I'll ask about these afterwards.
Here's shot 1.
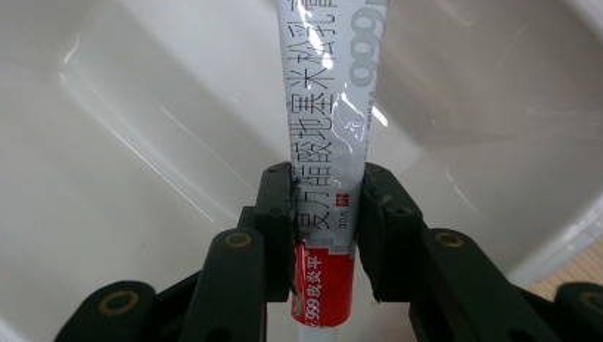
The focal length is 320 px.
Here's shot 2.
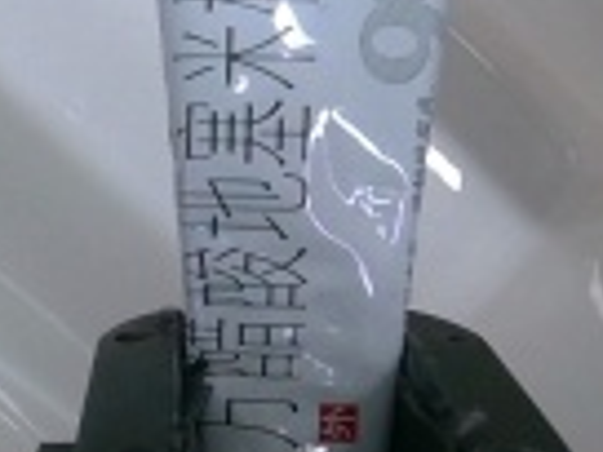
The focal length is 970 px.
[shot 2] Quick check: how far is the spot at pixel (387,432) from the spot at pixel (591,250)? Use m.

0.128 metres.

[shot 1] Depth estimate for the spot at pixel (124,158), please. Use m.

0.213 metres.

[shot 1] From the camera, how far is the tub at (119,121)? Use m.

0.215 metres.

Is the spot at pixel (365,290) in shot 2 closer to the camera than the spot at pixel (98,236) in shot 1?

Yes.

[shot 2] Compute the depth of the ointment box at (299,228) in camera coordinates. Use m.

0.087 metres.

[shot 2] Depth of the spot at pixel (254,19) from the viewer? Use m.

0.083 metres.

